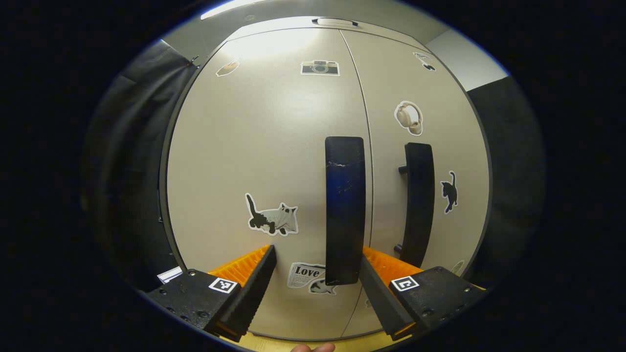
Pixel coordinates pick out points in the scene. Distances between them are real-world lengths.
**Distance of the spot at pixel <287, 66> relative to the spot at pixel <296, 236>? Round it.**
0.22 m

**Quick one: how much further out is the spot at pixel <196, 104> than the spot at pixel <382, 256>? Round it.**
0.04 m

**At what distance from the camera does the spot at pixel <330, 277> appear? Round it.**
0.10 m

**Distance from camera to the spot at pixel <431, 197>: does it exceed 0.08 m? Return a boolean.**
true

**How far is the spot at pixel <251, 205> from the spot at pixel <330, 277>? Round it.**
0.10 m

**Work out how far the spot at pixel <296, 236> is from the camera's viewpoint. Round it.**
0.14 m

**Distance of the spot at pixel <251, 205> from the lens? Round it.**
0.14 m

